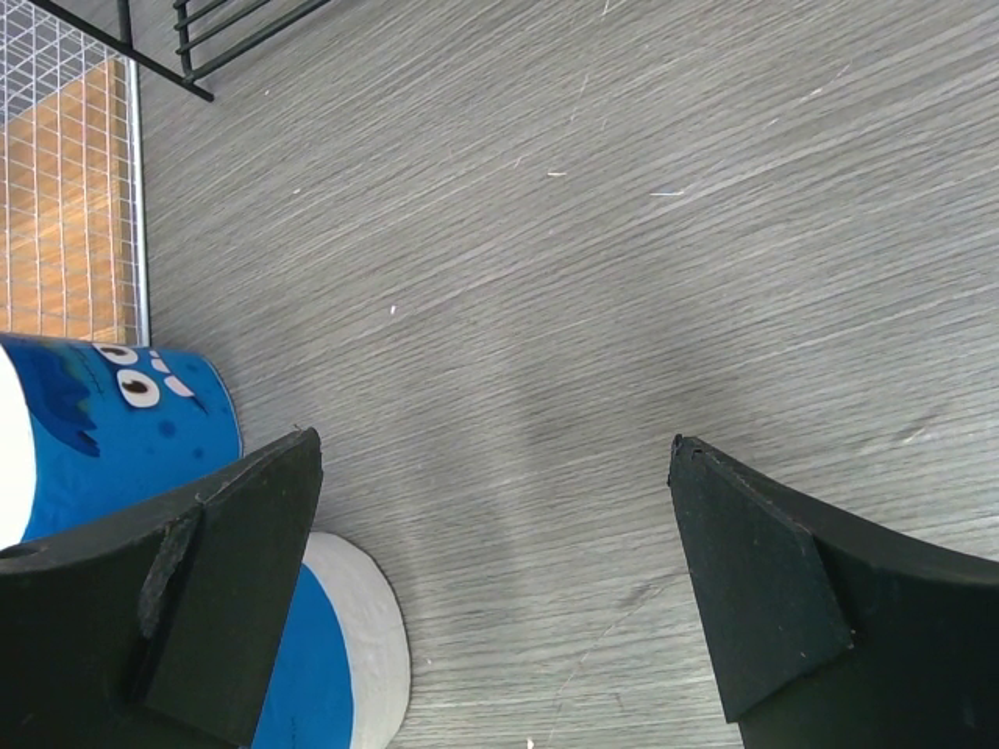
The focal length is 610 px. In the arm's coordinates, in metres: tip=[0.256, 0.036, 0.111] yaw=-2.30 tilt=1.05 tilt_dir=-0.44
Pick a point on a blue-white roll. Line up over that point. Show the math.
Blue-white roll: pixel (337, 693)
Where the gripper would land: (608, 446)
Error right in the picture: about -0.086 m
Error up in the picture: about -0.090 m
Picture right, in the arm's axes = (cos(yaw), sin(yaw)) = (cos(-2.30), sin(-2.30)) = (-0.666, -0.746)
Picture up, in the arm's axes = (-sin(yaw), cos(yaw)) = (0.746, -0.666)
Move = error right * picture right + error up * picture up = -0.086 * (-0.666, -0.746) + (-0.090) * (0.746, -0.666) = (-0.010, 0.124) m
Goal = tip + move = (0.256, 0.036) + (-0.010, 0.124) = (0.246, 0.160) m
Length of the move = sqrt((-0.010)^2 + 0.124^2) = 0.124 m
Already lined up (within 0.02 m)? 0.124 >= 0.02, so no
